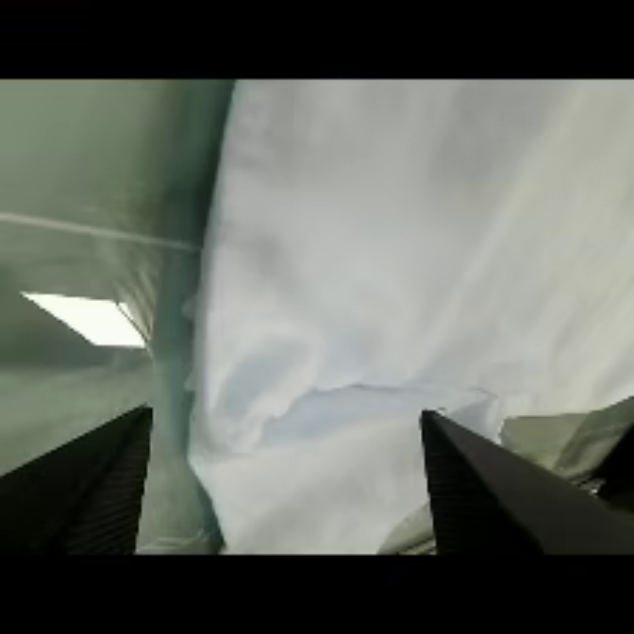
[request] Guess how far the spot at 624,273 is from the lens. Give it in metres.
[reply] About 0.404 m from the camera.
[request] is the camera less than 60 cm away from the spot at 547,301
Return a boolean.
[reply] true
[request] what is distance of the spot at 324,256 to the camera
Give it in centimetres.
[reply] 20.8 cm, roughly.
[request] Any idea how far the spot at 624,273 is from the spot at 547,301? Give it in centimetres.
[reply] Roughly 8.6 cm.
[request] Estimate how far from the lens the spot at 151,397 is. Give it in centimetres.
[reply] The depth is 20.0 cm.
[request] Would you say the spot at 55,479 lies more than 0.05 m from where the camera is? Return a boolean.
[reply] true
